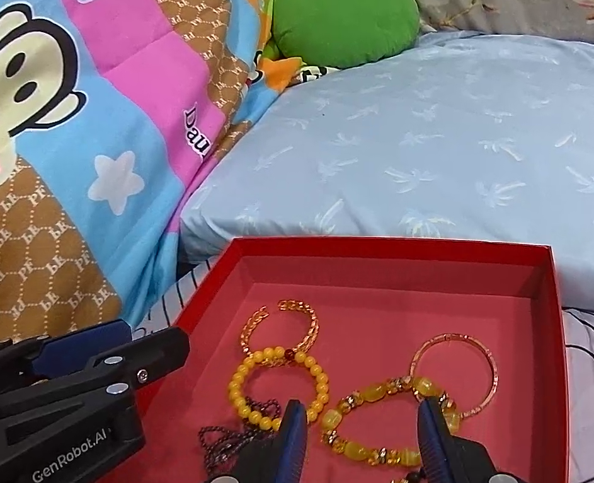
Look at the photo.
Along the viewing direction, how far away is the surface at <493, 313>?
0.238 metres

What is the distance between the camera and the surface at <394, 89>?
0.571 metres

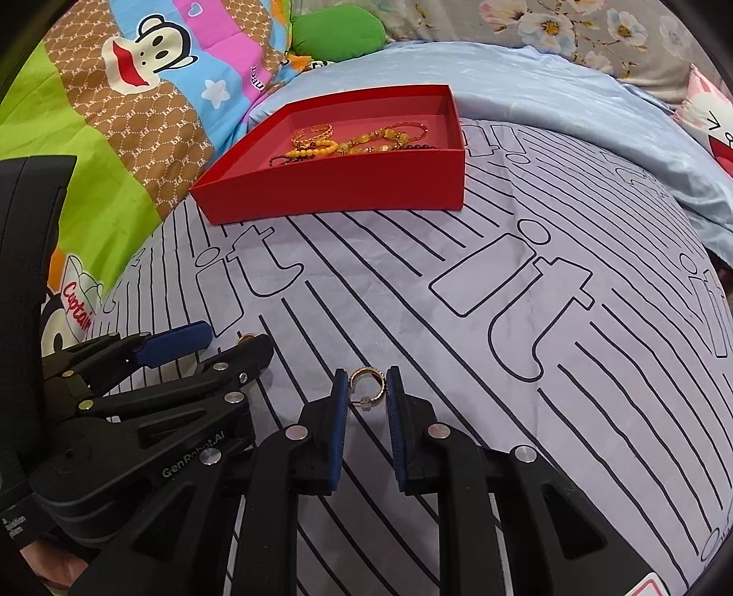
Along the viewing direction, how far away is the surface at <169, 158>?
0.286 metres

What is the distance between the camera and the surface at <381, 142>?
0.285 metres

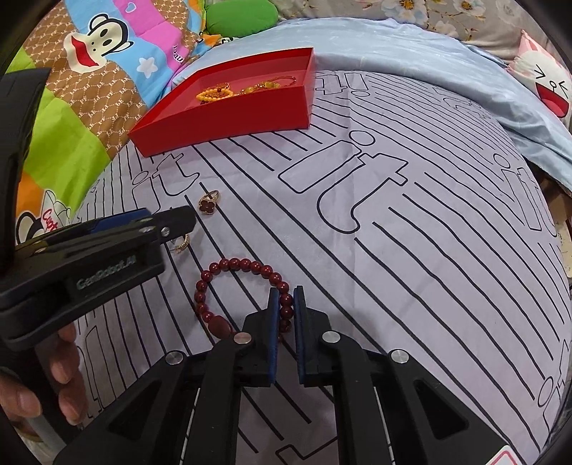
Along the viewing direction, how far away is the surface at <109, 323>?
0.138 metres

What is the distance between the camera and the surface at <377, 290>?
0.119 metres

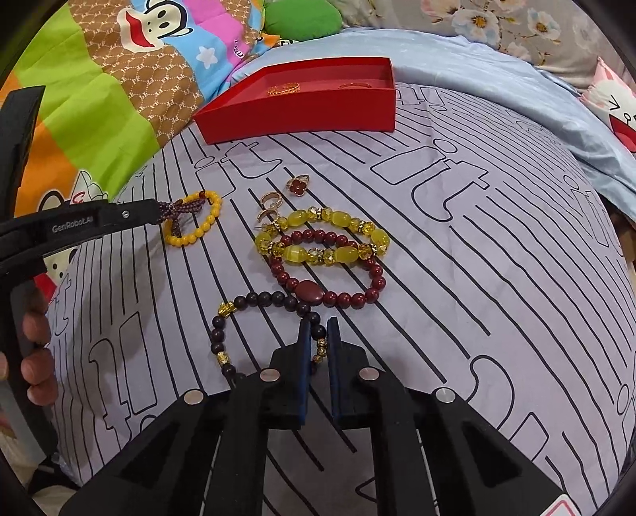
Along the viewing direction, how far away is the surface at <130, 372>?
0.125 metres

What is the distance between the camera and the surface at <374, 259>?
0.142 metres

